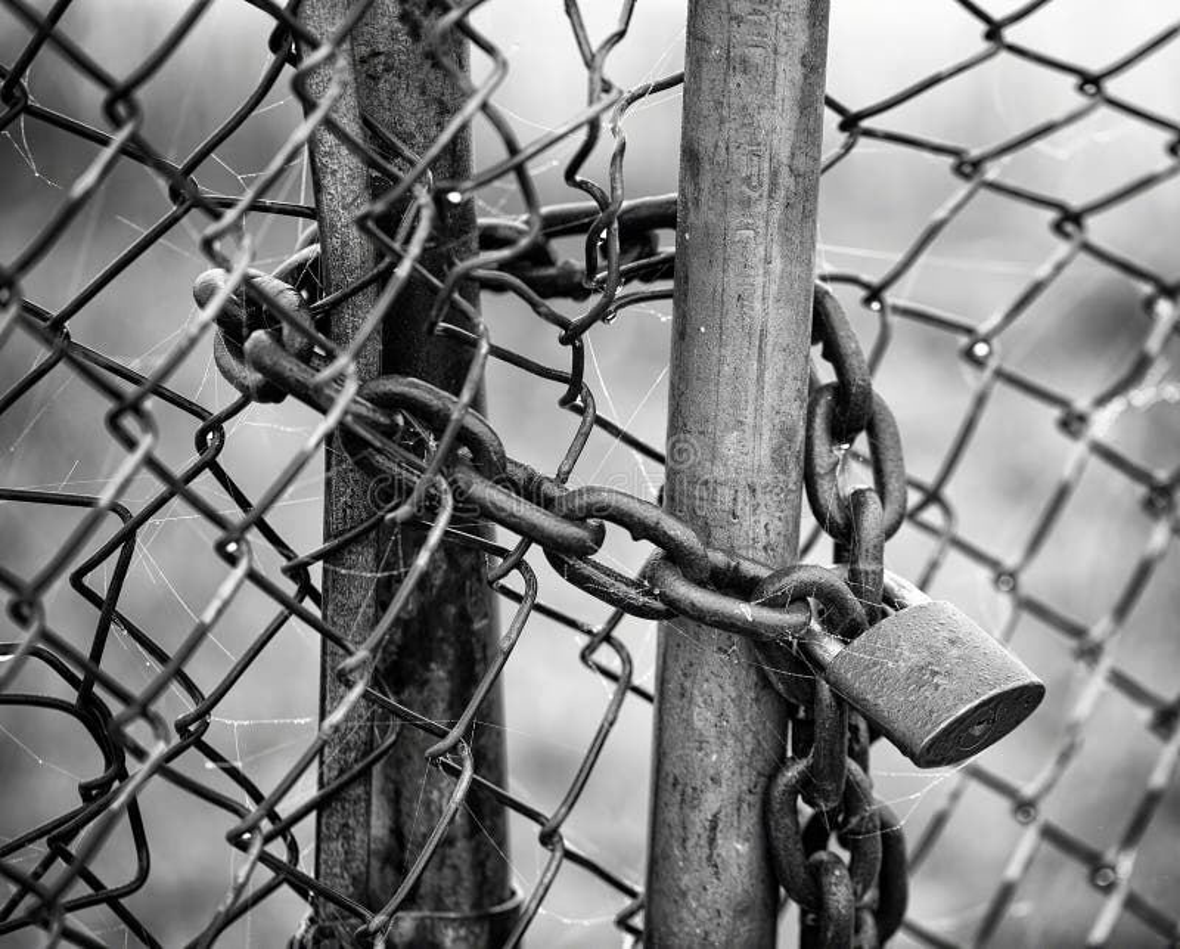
> How wide must the gripper open to fit around the padlock near (928,678) in inches?
Approximately 1.6 inches.
> What does the padlock near (928,678) measure lengthwise in inches?
Approximately 3.0 inches.
> What depth does the camera see the padlock near (928,678) at in inches?
Approximately 18.5 inches.
